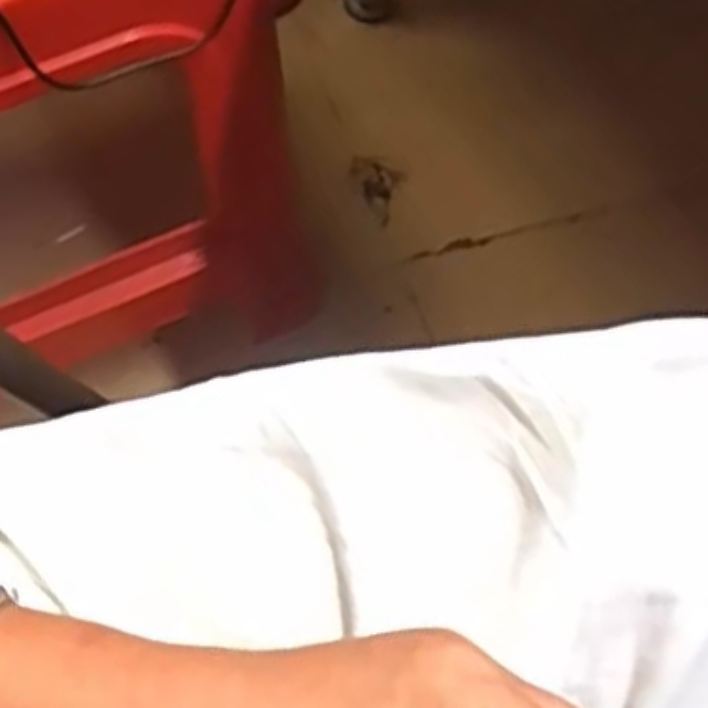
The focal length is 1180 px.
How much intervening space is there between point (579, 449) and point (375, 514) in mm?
63

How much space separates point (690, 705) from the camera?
355 millimetres

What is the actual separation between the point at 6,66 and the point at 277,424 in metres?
0.342

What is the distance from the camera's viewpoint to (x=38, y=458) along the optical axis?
1.398 ft

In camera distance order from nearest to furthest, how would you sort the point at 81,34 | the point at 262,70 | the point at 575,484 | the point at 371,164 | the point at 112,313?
the point at 575,484
the point at 81,34
the point at 262,70
the point at 112,313
the point at 371,164

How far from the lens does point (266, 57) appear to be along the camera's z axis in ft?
2.573

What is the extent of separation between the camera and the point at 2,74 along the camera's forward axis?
63.6 centimetres

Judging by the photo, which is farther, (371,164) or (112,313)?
(371,164)

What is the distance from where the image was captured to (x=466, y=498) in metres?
0.367

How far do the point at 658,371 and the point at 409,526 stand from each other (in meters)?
0.084

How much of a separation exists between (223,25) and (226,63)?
3.1 cm

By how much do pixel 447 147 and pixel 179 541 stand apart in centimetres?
81.7

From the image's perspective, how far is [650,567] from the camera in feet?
1.144

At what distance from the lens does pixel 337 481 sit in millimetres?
382

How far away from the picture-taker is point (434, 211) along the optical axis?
111.2cm

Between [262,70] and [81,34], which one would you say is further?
[262,70]

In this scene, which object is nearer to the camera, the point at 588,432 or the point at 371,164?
the point at 588,432

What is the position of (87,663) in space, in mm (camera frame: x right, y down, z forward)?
(-64, 74, 286)

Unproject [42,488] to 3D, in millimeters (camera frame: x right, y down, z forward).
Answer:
(-111, 48, 414)

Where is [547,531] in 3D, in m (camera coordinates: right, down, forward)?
(0.053, 0.049, 0.354)

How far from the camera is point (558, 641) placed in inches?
13.98

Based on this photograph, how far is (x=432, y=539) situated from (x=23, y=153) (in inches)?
33.16

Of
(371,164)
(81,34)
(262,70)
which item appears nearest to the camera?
(81,34)
